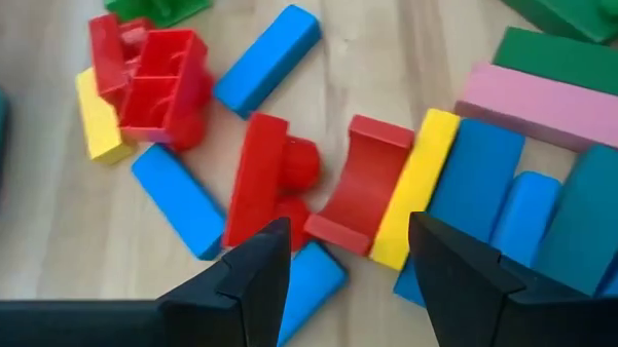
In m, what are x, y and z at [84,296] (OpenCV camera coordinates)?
(-0.132, 0.072, 0.195)

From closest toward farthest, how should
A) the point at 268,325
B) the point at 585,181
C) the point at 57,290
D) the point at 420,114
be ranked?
1. the point at 268,325
2. the point at 585,181
3. the point at 420,114
4. the point at 57,290

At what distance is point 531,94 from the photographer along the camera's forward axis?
0.501 ft

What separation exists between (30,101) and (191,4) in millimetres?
147

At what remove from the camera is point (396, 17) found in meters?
0.20

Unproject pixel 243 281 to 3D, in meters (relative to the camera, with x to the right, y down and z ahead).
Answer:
(-0.013, 0.021, 0.064)

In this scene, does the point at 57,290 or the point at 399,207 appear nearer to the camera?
the point at 399,207

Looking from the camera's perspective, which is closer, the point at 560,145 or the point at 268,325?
the point at 268,325

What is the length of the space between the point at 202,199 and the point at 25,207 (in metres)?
0.14

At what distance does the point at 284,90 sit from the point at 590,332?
18.6 cm

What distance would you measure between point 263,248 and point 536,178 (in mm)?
117

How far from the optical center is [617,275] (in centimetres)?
12.3

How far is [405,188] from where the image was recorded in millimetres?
145

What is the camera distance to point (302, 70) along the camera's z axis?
20.6 centimetres

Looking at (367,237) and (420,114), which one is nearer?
(367,237)

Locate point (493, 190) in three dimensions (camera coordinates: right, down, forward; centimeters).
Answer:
(8.0, 0.7, 14.2)

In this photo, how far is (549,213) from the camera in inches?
5.02

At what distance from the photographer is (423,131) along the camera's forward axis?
5.95 inches

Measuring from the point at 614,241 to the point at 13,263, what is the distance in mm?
323

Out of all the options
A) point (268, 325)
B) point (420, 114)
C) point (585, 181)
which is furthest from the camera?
point (420, 114)

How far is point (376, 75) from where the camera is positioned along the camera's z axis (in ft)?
0.63

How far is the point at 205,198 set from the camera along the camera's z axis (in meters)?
0.18

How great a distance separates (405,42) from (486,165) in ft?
0.30
